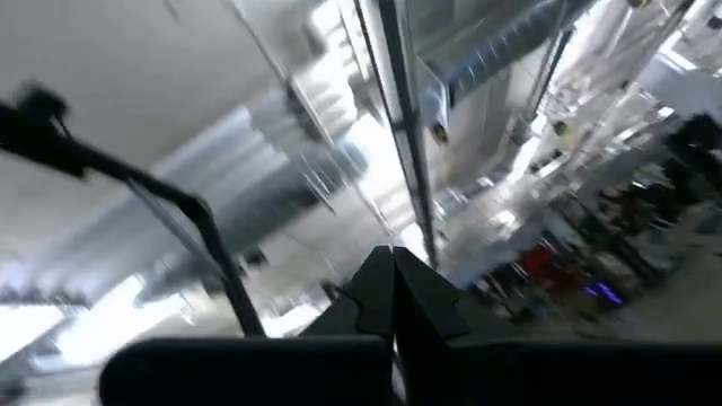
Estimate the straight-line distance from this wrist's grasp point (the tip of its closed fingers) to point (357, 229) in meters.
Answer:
3.496

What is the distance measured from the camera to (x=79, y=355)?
2.899 metres

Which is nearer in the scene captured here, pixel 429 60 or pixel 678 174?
pixel 429 60

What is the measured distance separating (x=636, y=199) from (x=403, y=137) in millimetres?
3428

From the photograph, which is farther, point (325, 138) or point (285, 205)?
point (285, 205)

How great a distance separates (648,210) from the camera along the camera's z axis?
4213 millimetres

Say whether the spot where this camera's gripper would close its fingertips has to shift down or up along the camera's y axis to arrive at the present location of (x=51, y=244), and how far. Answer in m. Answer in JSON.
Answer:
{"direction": "down", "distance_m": 0.215}

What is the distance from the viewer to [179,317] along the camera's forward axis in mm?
3156

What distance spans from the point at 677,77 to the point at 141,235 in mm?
5102

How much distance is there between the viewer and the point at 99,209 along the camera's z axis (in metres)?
2.020

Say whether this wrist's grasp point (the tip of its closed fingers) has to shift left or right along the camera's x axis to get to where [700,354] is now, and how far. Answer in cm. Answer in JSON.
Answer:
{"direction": "right", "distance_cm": 2.2}

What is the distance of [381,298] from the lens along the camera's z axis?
73 millimetres

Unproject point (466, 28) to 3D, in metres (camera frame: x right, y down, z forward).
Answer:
(0.669, -1.087, 2.280)

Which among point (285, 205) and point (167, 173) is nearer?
point (167, 173)

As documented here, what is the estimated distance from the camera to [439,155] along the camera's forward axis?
11.420 feet

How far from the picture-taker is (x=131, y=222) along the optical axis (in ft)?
7.210

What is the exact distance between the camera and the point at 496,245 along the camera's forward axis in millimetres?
4997

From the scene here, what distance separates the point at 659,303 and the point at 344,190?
3714 millimetres

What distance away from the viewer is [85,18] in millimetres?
1299

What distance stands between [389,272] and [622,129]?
546.8cm

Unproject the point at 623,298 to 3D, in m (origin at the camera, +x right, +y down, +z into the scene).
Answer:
(3.039, 1.104, 4.182)

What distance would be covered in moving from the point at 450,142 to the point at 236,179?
1.986 m

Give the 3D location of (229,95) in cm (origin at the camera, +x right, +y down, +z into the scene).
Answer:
(-65.8, -54.3, 185.1)

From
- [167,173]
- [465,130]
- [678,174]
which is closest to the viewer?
[167,173]

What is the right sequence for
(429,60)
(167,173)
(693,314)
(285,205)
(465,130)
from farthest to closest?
(693,314) > (465,130) > (285,205) > (429,60) > (167,173)

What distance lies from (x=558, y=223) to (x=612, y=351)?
5338 millimetres

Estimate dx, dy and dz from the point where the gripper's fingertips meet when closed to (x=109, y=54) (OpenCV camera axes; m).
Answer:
(-0.995, -0.602, 1.324)
